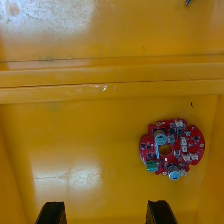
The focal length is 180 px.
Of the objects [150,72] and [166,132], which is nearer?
[150,72]

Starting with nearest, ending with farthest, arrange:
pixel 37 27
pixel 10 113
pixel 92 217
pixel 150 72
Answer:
pixel 150 72, pixel 37 27, pixel 10 113, pixel 92 217

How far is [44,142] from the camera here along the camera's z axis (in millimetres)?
258

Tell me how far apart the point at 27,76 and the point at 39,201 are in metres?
0.226

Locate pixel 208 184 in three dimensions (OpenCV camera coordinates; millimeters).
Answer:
(151, 114, 283)

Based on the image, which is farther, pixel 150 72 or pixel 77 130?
pixel 77 130

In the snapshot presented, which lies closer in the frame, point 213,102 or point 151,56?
point 151,56

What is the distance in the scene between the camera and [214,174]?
0.884 feet

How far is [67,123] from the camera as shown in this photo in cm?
25.1

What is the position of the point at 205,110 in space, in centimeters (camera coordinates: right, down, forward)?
(12.9, -0.2, 25.6)

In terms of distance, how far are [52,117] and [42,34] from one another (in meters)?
0.102

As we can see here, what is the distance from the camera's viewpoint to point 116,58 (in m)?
0.224

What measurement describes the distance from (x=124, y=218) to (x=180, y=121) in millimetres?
199

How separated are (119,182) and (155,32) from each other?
0.221m

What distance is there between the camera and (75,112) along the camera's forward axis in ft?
0.809

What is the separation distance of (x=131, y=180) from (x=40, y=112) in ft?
0.568

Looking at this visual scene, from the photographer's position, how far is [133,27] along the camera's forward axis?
218 mm

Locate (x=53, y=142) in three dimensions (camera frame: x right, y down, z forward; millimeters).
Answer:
(-84, 44, 259)

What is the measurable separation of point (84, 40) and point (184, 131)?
175 mm

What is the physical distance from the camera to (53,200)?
0.293m

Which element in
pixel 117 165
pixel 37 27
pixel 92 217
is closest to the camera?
pixel 37 27

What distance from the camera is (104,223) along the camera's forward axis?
0.316 meters

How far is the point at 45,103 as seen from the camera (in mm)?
240
